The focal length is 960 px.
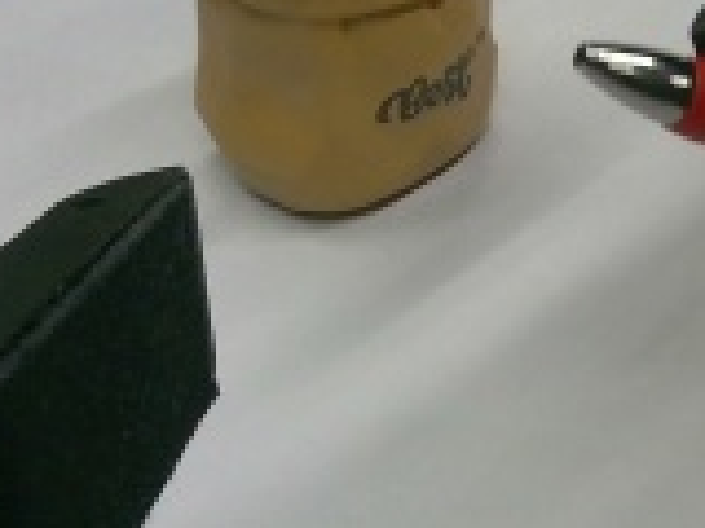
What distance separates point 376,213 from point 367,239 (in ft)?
0.036

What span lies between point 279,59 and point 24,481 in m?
0.172

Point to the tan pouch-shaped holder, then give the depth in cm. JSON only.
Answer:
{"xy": [345, 46], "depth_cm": 23.1}

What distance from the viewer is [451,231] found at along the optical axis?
0.260 m

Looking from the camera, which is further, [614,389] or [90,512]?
[614,389]

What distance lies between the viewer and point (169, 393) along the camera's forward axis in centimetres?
9.8

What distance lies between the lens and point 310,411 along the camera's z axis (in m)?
0.221

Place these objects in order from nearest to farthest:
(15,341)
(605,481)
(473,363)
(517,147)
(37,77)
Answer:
1. (15,341)
2. (605,481)
3. (473,363)
4. (517,147)
5. (37,77)

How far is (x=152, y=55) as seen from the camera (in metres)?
0.340

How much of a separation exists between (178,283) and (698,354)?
155 millimetres

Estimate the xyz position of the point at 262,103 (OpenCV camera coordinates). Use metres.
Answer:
(-0.021, -0.040, 0.248)

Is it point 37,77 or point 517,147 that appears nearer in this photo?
point 517,147

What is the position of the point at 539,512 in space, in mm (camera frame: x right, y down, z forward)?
(39, 52, 194)

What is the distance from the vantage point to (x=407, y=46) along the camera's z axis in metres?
0.236

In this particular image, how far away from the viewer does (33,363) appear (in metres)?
0.078

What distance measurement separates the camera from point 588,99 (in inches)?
11.71

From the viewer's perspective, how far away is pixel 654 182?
0.867 ft

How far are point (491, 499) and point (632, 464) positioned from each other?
31mm
